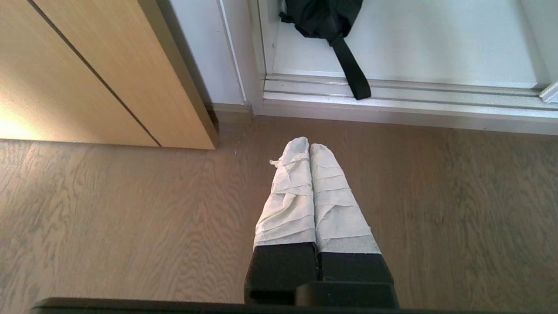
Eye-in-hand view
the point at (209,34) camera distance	57.6 cm
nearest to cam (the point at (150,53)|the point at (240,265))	the point at (150,53)
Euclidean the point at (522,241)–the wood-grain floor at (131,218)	99.0 cm
